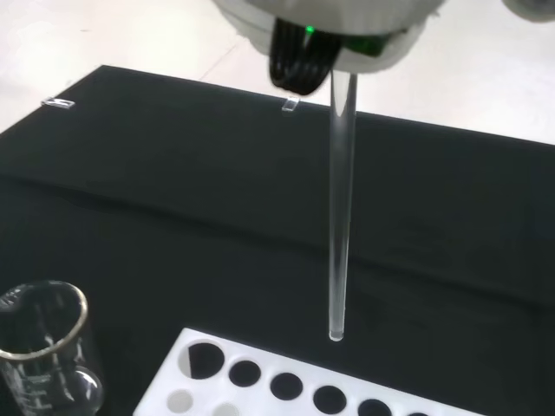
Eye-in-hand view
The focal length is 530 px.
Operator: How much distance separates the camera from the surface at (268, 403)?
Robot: roughly 33.0 cm
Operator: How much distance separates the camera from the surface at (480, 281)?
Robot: roughly 54.8 cm
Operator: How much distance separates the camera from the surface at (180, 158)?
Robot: roughly 70.5 cm
